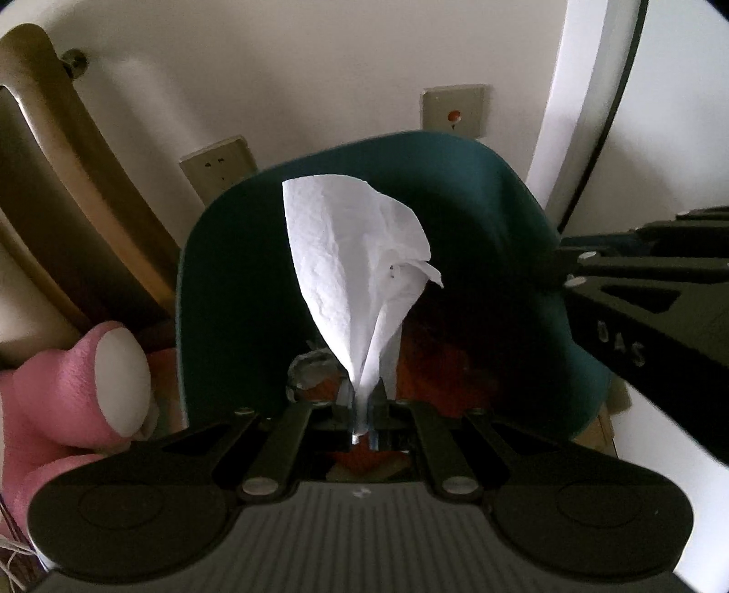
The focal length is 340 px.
Q: is the bin seen at (492, 192) nearer to camera compared to point (356, 389)
A: No
Q: How far off is the tissue seen at (360, 269) from whoever took this picture? Give it in mm.
A: 136
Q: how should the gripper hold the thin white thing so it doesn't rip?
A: pinch it lightly and don't tug
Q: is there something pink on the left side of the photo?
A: yes, there's a pink thing with a white patch over on the left.
Q: 700 mm — is point (559, 81) closer than that to the camera?
A: Yes
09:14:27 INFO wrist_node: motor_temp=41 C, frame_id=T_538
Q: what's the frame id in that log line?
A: T_538
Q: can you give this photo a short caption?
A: gripper holding a tissue over a bin
Q: Camera-wise, point (351, 383) or point (137, 83), which is closer?
A: point (351, 383)
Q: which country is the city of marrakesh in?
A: marrakesh is in morocco.
